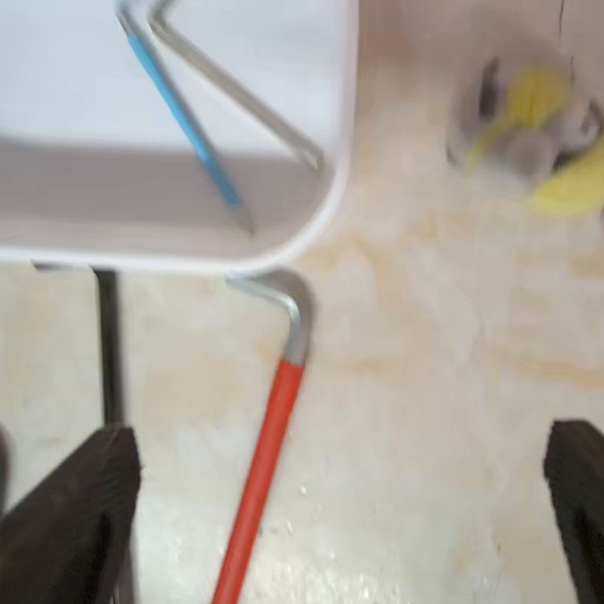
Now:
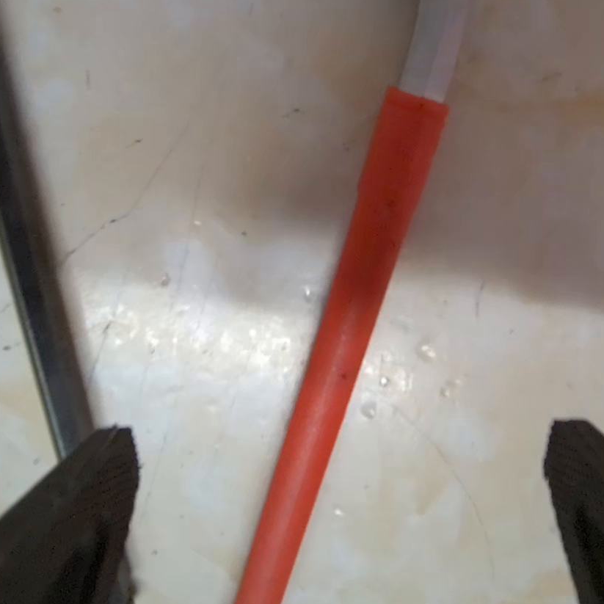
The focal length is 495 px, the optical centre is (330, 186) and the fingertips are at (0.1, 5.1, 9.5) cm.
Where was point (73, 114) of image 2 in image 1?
[145, 368]
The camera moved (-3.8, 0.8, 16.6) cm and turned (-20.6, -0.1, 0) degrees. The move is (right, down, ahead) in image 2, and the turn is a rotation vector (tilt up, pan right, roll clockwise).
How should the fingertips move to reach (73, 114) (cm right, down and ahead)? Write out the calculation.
Match in image 1: (145, 368)
Lens distortion: small
Corrected for the turn = (145, 368) rotated by (20.6, 0.1, 0) degrees = (157, 182)
Parallax in x = 157 - 73 = 84 px
Pixels from centre = 157 - 330 = -173 px
Depth = (focal length * move right - pixels from centre * move ahead) / parallax = (495 * (-3.8) - (-173) * 16.6) / 84 = (-1881 - (-2871.8)) / 84 = 990.8 / 84 = 11.8 cm
Right of the camera = (x - centre x) * depth / focal length = (73 - 330) * 11.8 / 495 = -6.1 cm
Down from the camera = (y - centre y) * depth / focal length = (114 - 186) * 11.8 / 495 = -1.7 cm
From the fingertips = (right, down, depth) - fingertips = (-6.1, -1.7, 11.8) - (0.1, 5.1, 9.5) = (-6.2, -6.8, 2.3) cm
If I closed now, would that point be between the fingertips? no
